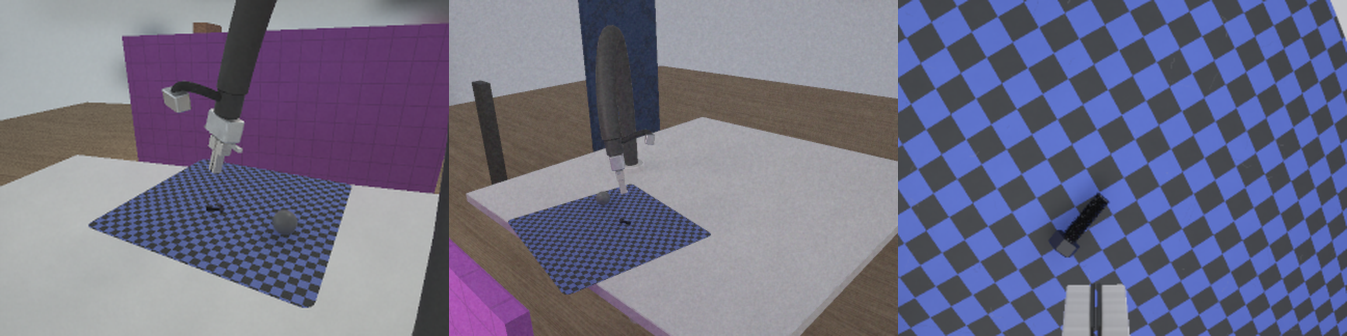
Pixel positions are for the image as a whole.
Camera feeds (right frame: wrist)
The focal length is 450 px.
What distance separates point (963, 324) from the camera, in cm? 21.4 centimetres
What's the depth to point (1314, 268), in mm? 262 millimetres
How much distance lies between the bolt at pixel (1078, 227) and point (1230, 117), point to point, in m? 0.094 metres
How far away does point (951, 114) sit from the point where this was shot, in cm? 19.1 centimetres
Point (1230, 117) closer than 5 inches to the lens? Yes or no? no
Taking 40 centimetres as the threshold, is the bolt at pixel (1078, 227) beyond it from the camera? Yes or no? no
